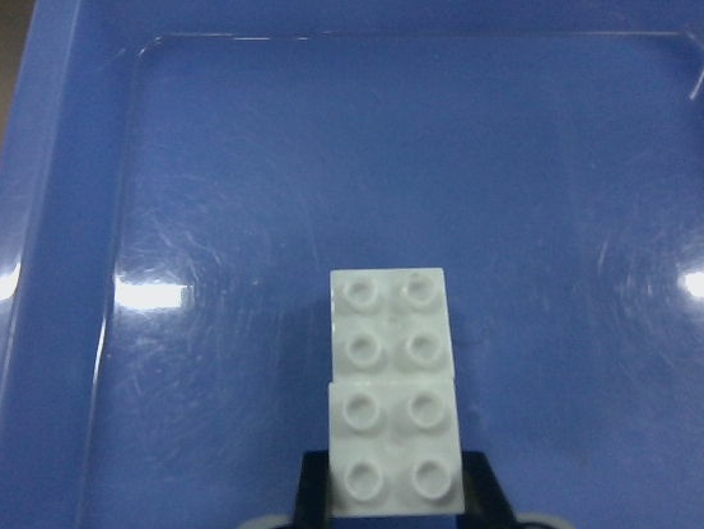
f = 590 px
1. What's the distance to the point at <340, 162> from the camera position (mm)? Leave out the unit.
206
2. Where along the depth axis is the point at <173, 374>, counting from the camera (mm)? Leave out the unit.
174
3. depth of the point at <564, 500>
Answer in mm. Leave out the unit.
163
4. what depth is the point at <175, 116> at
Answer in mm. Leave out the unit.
212
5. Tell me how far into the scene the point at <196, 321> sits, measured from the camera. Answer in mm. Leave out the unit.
181
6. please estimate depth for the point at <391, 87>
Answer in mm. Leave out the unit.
219
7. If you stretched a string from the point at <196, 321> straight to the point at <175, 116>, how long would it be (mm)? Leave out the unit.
78
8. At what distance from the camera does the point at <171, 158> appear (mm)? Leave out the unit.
205
